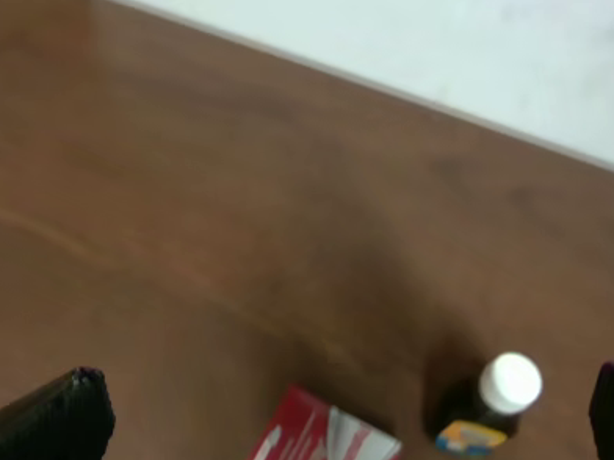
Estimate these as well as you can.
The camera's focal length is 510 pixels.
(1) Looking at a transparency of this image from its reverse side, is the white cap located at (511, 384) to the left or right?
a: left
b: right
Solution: a: left
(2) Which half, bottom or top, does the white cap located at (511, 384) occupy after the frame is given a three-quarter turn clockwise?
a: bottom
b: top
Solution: b: top
